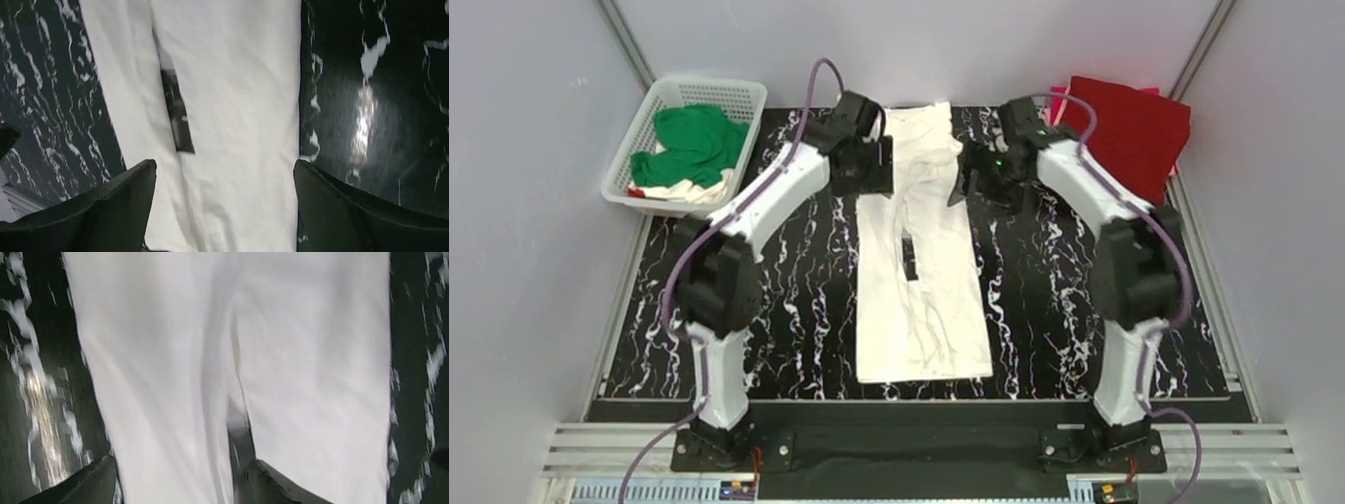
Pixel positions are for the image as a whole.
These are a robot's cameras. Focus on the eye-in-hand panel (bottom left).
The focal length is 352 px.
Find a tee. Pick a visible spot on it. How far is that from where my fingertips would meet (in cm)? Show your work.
Where the fingertips would meet: at (181, 466), depth ≈ 14.9 cm
Tee: at (256, 336), depth ≈ 25.6 cm
Ahead = object depth - fingertip depth = 25.6 - 14.9 = 10.7 cm
Right of the fingertips ≈ 5.4 cm
Down from the fingertips ≈ -8.1 cm
Distance = √(ahead² + right² + down²) = √(10.7² + 5.4² + (-8.1)²) = 14.5 cm
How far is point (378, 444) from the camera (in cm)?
30.5
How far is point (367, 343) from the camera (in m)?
0.27
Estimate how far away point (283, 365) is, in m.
0.27
